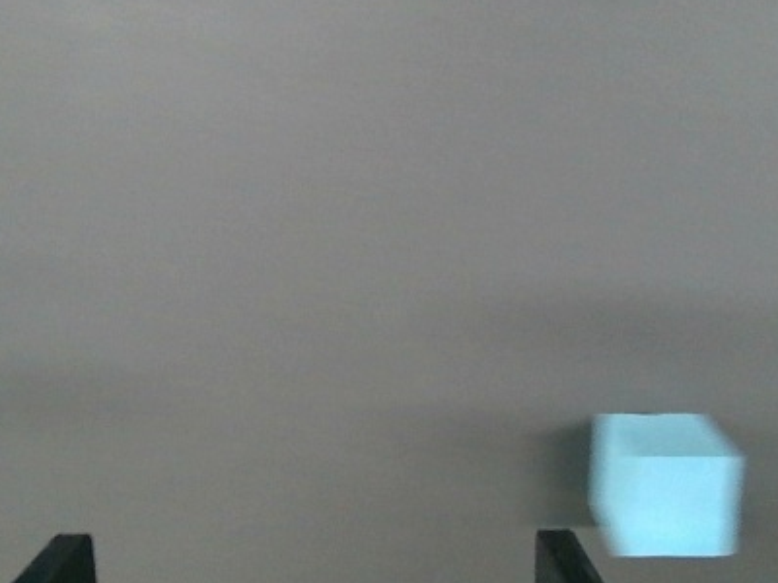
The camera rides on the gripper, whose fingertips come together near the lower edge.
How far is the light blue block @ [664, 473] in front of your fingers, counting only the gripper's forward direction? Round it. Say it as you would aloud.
nine inches

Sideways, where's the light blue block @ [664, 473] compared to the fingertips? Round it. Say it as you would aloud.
right: seven inches

